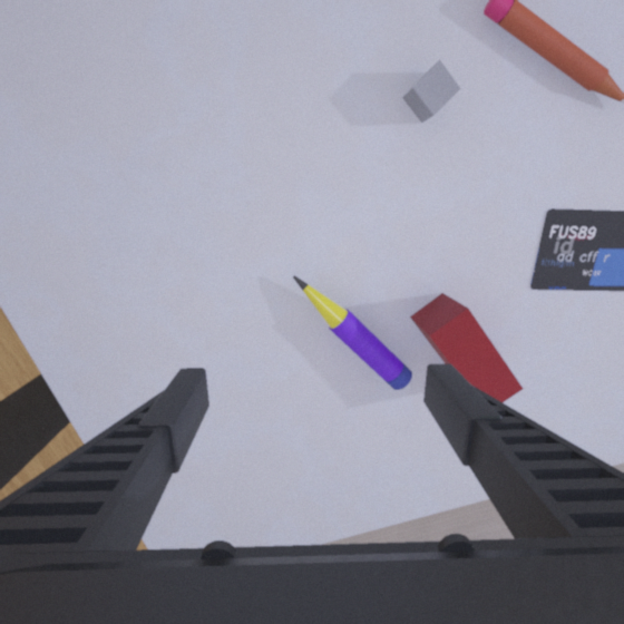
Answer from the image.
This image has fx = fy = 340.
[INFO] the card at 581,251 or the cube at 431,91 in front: the cube
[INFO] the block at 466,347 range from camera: 20.8cm
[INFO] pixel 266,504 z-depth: 28.2cm
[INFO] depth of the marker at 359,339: 22.2cm
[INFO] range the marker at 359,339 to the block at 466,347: 6.5cm
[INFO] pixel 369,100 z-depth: 19.8cm
